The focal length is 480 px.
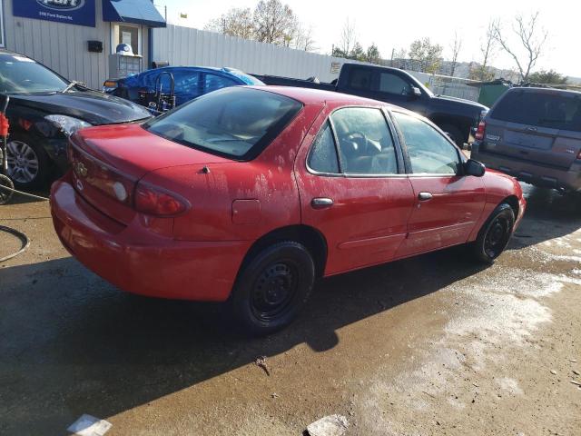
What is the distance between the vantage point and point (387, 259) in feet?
12.7

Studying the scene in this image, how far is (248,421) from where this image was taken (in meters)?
2.50

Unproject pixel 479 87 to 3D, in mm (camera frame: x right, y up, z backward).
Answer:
(9531, 6559, -24109)

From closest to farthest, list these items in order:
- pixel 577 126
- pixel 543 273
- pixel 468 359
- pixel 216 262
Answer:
1. pixel 216 262
2. pixel 468 359
3. pixel 543 273
4. pixel 577 126

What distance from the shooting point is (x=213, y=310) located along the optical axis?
3512 millimetres

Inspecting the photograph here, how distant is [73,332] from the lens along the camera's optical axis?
9.98 feet

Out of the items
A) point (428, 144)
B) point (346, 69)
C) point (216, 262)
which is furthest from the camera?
point (346, 69)

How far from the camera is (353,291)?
420 cm

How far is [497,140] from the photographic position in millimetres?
7652

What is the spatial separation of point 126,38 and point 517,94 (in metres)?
11.0

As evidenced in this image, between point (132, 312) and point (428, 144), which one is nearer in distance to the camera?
point (132, 312)

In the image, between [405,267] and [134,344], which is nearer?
[134,344]

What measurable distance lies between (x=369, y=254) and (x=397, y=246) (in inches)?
12.9

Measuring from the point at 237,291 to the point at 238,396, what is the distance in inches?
24.0

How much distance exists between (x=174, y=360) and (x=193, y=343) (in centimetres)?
21

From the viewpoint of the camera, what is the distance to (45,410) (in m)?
2.40

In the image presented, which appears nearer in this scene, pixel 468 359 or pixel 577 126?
pixel 468 359

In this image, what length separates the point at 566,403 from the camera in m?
3.01

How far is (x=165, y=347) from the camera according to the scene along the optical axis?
303cm

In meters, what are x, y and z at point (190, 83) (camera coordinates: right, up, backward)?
(-2.19, 2.94, -10.43)

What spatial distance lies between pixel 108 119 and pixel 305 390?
421 centimetres

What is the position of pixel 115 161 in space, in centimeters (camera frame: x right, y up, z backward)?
(-101, 33, -278)

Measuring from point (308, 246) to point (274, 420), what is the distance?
3.87 ft
